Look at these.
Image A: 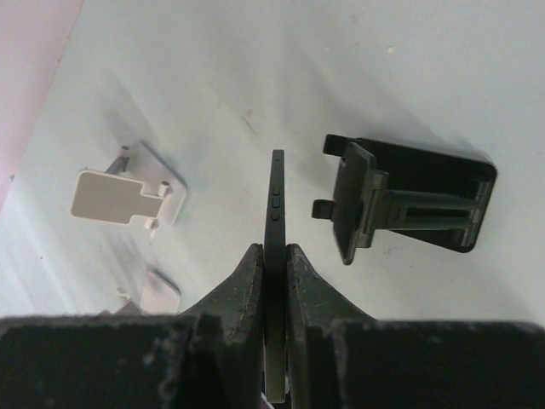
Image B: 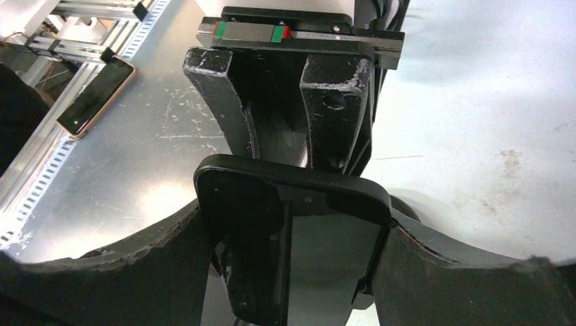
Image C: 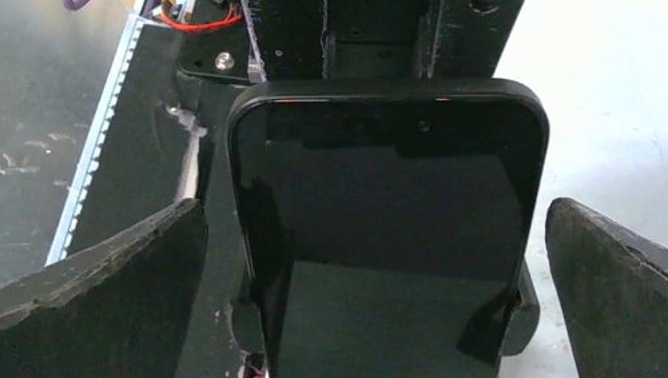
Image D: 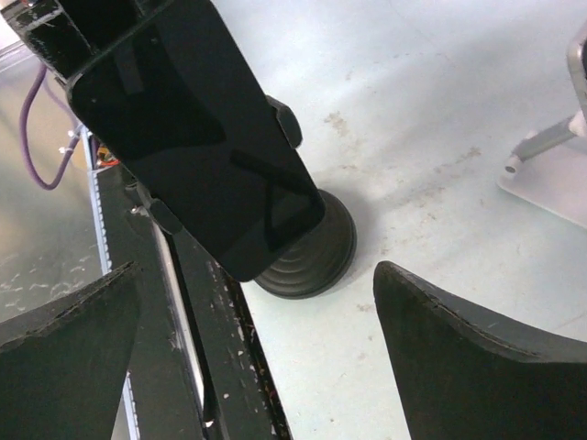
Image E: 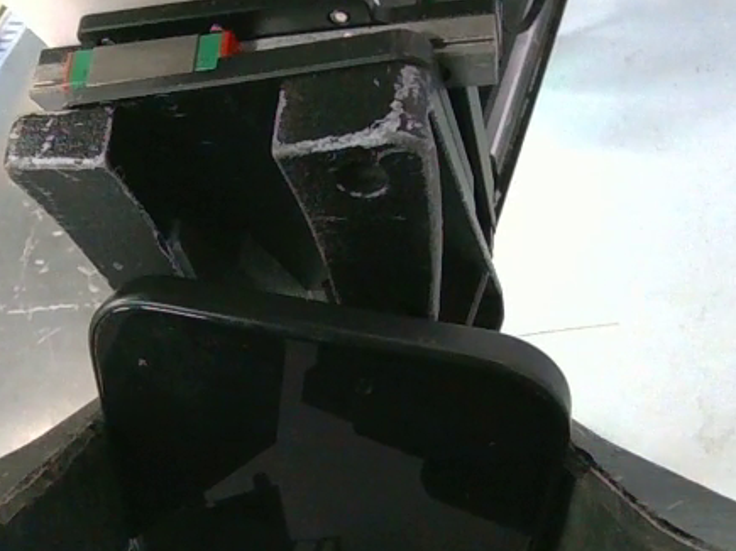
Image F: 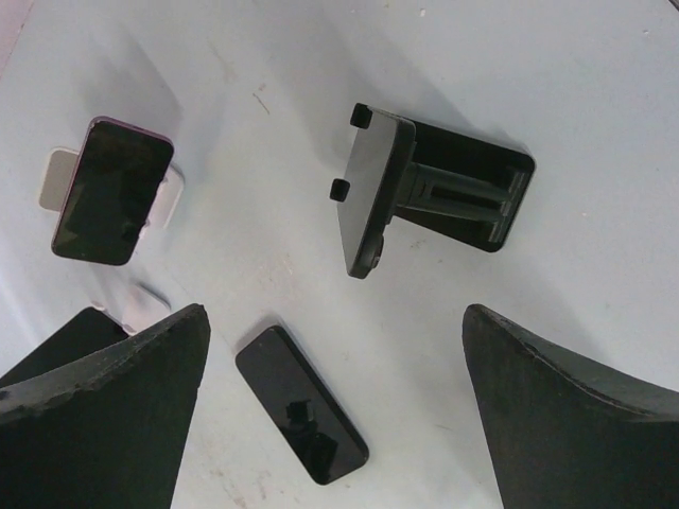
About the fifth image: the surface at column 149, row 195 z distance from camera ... 0.12 m
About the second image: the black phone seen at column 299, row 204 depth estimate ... 0.10 m
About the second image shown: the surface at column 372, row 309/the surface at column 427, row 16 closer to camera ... The surface at column 372, row 309
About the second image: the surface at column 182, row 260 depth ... 0.10 m
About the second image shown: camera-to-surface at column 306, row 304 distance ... 0.14 m
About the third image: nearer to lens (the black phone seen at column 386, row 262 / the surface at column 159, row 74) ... The black phone seen at column 386, row 262
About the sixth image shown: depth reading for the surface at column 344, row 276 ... 0.38 m
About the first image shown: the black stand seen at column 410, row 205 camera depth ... 0.23 m
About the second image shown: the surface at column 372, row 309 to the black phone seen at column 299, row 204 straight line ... 0.26 m
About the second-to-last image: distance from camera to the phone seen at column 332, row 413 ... 0.10 m
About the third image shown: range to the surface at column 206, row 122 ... 0.43 m
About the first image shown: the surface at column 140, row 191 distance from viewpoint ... 0.41 m
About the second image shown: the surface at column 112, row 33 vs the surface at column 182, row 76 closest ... The surface at column 182, row 76
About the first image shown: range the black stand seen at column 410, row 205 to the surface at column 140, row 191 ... 0.29 m
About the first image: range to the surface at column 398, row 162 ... 0.29 m
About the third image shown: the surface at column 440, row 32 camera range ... 0.15 m
